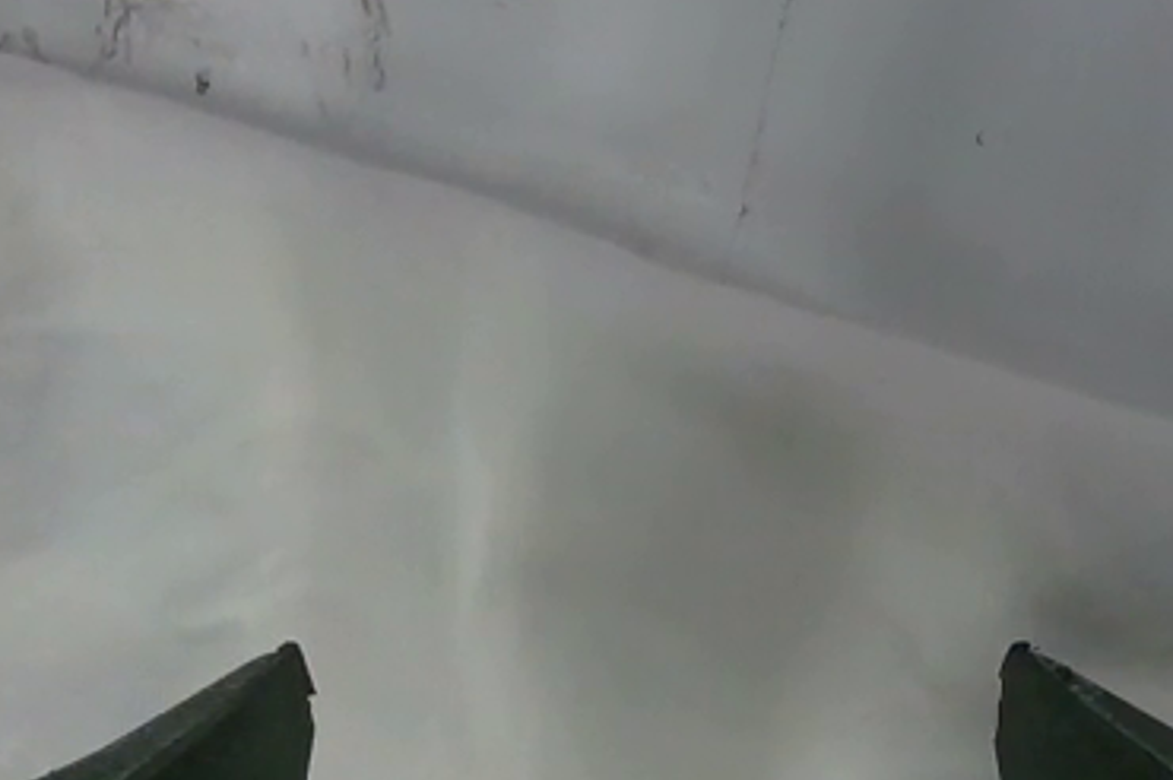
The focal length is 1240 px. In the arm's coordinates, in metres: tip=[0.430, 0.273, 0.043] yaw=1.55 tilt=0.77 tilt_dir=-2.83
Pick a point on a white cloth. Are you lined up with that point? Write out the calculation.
White cloth: at (77, 397)
Spot straight below the gripper: (703, 639)
Gap right in the image ≈ -0.102 m
Gap up in the image ≈ 0.032 m
Image right, in the arm's axes = (cos(yaw), sin(yaw)) = (cos(1.55), sin(1.55)) = (0.021, 1.000)
Image up, in the arm's axes = (-sin(yaw), cos(yaw)) = (-1.000, 0.021)
Move = gap right × image right + gap up × image up = -0.102 × (0.021, 1.000) + 0.032 × (-1.000, 0.021) = (-0.034, -0.101) m
Target = tip + move = (0.430, 0.273) + (-0.034, -0.101) = (0.396, 0.172) m
Distance to move = √((-0.034)² + (-0.101)²) = 0.107 m
Lined up (within 0.02 m)? 0.107 ≥ 0.02, so no
